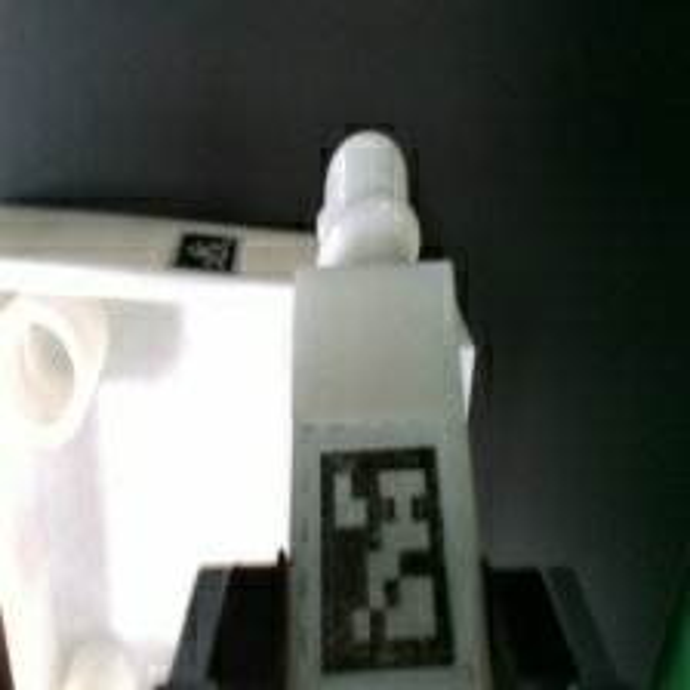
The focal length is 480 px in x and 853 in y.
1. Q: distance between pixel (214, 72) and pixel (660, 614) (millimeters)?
289 millimeters.
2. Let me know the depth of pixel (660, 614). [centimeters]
28.1 centimeters.
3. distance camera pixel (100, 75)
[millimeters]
177 millimeters.
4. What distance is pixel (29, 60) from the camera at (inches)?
6.8 inches.
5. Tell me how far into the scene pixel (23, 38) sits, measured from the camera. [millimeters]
172 millimeters.
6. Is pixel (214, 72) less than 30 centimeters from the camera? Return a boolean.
True
